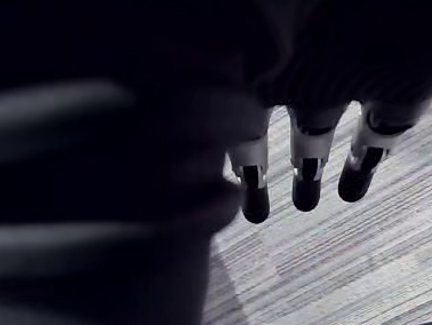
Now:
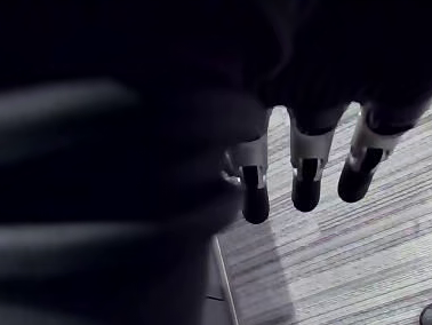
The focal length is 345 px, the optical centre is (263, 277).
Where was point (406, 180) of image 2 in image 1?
[353, 217]
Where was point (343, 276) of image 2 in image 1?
[307, 316]
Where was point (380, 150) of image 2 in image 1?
on the gripper
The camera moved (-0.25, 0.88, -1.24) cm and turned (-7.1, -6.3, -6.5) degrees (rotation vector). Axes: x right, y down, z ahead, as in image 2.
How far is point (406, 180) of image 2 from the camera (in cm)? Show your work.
Same point in image 1: (353, 217)
Lens distortion: small
Without the rotation = (353, 217) rotated by (7.1, 6.3, 6.5) degrees = (407, 182)
Shift in y = 182 − 180 = 2 px, too small to triangulate
Estimated depth ≈ 60.7 cm
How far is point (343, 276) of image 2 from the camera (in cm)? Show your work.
Same point in image 1: (307, 316)
Lens distortion: small
Without the rotation = (307, 316) rotated by (7.1, 6.3, 6.5) degrees = (343, 280)
Shift in y = 280 − 276 = 4 px, too small to triangulate
Estimated depth ≈ 62.1 cm
